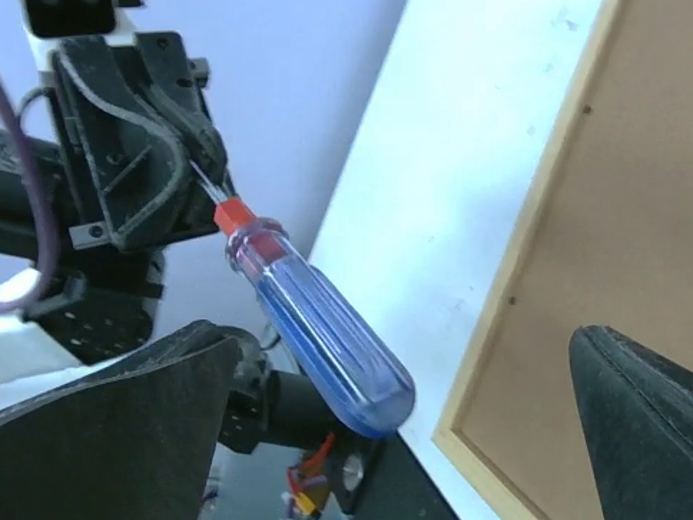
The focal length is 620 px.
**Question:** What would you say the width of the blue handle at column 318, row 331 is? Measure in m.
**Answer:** 0.018 metres

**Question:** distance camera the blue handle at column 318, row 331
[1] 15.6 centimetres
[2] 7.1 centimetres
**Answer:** 1

